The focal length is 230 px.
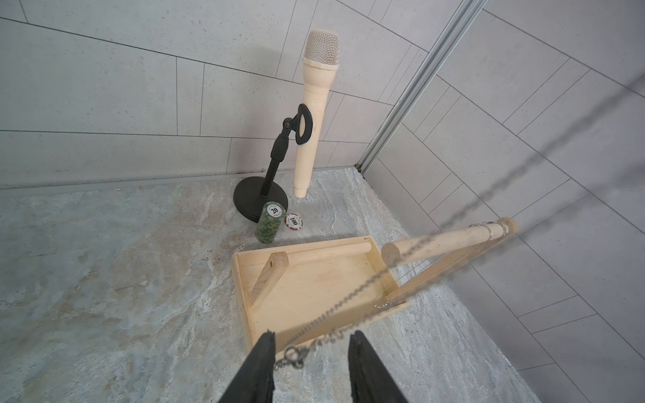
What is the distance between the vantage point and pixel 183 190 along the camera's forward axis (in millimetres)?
402

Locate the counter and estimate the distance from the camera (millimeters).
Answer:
(121, 279), 288 millimeters

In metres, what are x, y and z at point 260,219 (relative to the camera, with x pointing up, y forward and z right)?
(-0.012, 0.386, -0.090)

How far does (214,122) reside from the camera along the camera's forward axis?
16.27 inches

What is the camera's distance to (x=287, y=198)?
0.481 meters

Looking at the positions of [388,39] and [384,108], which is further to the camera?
[384,108]

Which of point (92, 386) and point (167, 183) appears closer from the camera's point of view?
point (92, 386)

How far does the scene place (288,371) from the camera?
30.6cm

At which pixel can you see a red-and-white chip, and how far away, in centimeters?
[294,222], 46.6 centimeters

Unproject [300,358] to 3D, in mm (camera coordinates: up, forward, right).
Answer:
(-196, 320, -17)

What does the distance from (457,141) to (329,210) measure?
363mm

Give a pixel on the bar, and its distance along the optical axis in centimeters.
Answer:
(446, 240), 19.6 centimeters

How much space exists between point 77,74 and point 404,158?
0.687 meters

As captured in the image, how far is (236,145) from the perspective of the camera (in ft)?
1.539

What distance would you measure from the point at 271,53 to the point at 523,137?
1.747 ft

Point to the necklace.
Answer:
(294, 358)

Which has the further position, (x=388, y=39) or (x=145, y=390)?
(x=388, y=39)

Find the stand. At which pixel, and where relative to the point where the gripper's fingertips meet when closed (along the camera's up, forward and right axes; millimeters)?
(307, 293), offset (-79, 289, -9)

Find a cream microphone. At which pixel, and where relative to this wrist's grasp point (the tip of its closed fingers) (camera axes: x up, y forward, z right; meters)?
(314, 104), offset (0.188, 0.213, 0.002)

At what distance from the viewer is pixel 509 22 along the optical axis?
1.542 ft

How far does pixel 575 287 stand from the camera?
1.460 feet

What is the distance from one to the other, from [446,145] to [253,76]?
0.494m

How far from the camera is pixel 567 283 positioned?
17.84 inches
